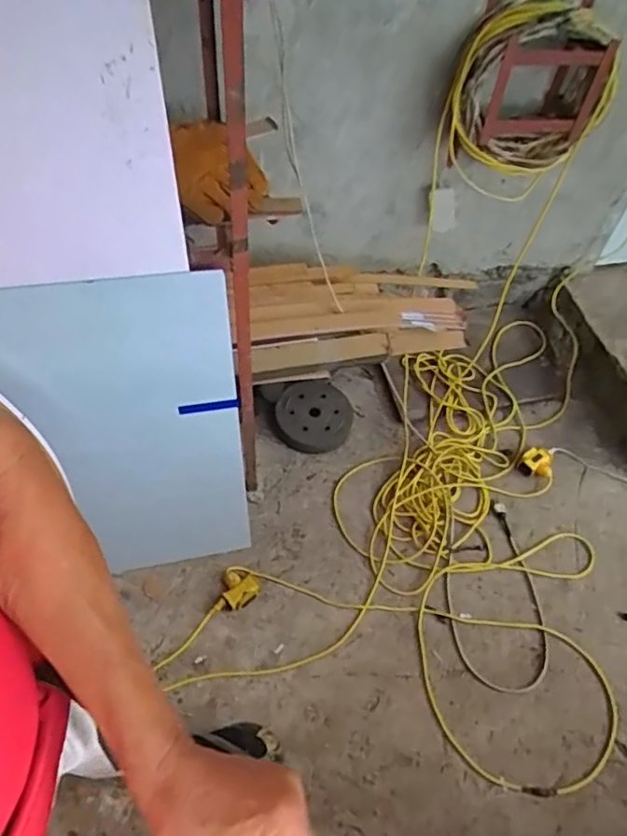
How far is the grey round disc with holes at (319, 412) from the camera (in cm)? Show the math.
Opposite edges: (273, 416), (354, 416)
Physical span ≈ 21.8 cm
Span in pixels = 354 - 273 = 81 px
Focal length ≈ 580 px
Distance from the camera = focal length * physical span / span in pixels = 580 * 21.8 / 81 = 156.1 cm
